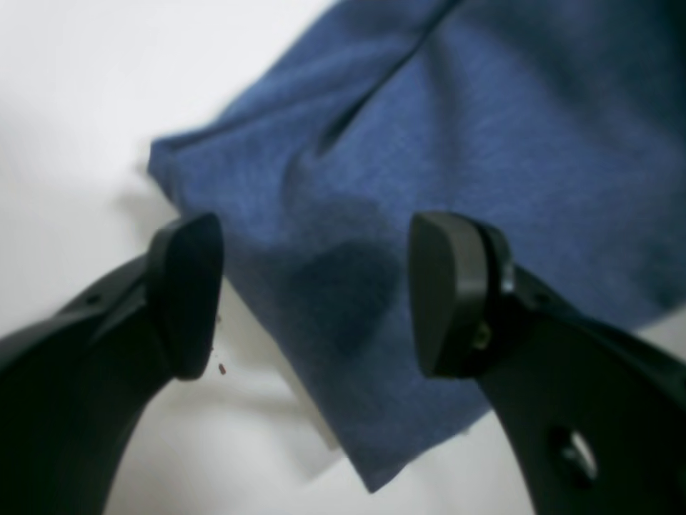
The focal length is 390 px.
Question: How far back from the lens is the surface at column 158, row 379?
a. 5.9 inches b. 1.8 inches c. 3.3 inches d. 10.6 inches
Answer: c

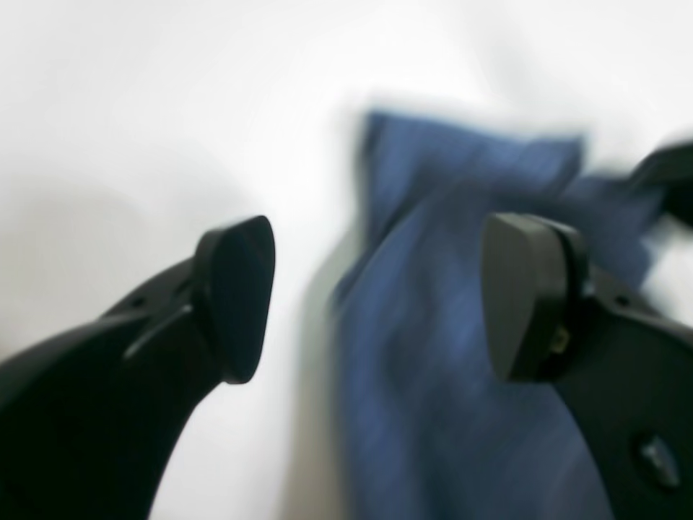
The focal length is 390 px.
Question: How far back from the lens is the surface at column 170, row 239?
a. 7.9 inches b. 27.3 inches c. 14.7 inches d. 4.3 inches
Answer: a

